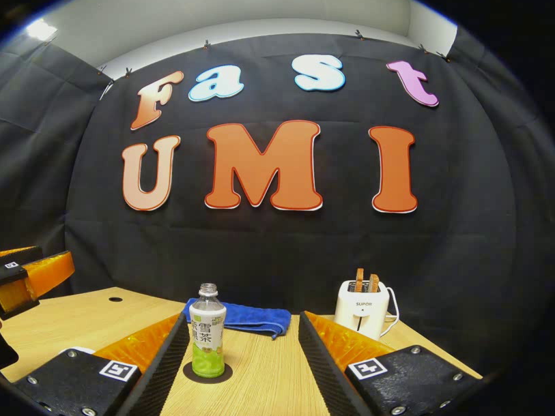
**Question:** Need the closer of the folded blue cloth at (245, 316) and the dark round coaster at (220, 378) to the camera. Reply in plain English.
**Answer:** The dark round coaster.

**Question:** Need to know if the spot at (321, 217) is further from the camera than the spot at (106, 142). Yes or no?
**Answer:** no

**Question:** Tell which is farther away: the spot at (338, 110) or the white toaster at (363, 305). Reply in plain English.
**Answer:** The spot at (338, 110) is the farther one.

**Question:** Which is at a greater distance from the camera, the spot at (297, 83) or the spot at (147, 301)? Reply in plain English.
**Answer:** The spot at (297, 83) is the farther one.

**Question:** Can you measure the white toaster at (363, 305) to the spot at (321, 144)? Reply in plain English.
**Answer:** My estimate is 53.3 cm.

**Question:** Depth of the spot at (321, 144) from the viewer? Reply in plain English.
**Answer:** Estimated at 66.8 cm.

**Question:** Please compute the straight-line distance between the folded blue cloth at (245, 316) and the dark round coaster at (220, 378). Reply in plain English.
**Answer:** I get 29.4 cm.

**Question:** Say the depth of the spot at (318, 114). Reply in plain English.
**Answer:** The depth is 69.6 cm.

